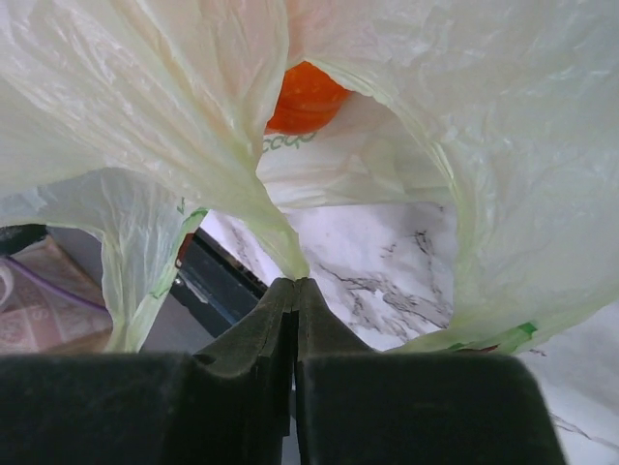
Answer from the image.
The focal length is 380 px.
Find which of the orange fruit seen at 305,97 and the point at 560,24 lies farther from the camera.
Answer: orange fruit seen at 305,97
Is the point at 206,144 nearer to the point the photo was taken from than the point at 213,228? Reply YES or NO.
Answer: YES
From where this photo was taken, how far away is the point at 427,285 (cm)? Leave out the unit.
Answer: 19.6
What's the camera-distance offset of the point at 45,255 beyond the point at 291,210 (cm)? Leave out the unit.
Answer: 53.3
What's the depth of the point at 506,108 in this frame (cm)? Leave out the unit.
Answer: 12.9
